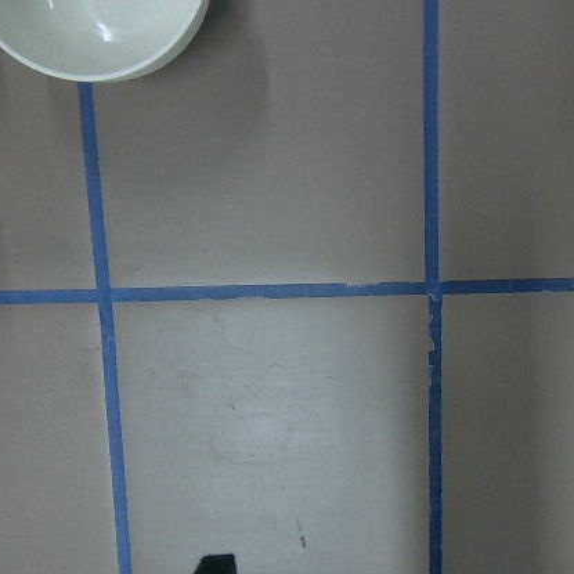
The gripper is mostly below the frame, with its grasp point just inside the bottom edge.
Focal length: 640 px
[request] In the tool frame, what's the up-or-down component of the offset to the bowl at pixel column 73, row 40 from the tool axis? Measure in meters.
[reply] Up by 0.222 m
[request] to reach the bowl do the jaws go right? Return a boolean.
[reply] False
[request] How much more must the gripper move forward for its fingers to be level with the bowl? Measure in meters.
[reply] 0.292 m
